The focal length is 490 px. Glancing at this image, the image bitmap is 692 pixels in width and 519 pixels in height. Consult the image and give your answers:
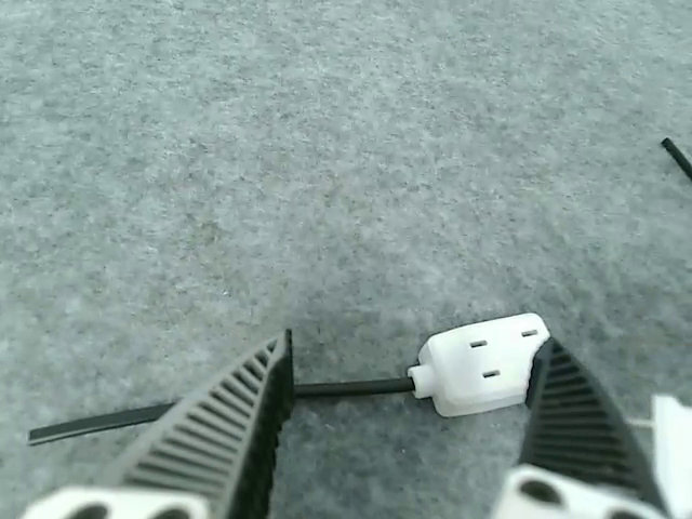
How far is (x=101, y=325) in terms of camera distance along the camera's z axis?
0.162 meters

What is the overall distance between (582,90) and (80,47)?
23.6 cm

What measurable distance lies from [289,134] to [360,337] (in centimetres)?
9.3

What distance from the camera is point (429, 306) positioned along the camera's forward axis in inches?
7.13

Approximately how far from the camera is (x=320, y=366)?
166 mm

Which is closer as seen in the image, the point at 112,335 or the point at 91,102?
the point at 112,335

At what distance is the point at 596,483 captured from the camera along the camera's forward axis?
84mm

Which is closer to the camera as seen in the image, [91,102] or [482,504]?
[482,504]

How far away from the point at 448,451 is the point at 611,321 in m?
0.085

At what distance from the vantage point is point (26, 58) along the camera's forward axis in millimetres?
206

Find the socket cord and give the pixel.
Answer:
(351, 388)

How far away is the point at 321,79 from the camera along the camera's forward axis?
0.734ft

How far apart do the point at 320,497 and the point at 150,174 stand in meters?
0.132

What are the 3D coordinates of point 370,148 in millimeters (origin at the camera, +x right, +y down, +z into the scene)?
(12, -49, 210)

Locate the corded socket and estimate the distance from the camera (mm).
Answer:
(481,362), 162 mm

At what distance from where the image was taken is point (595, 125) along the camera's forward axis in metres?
0.235

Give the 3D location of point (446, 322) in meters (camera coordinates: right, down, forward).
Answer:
(0.038, 0.023, 0.179)

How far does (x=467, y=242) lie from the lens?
7.70 inches
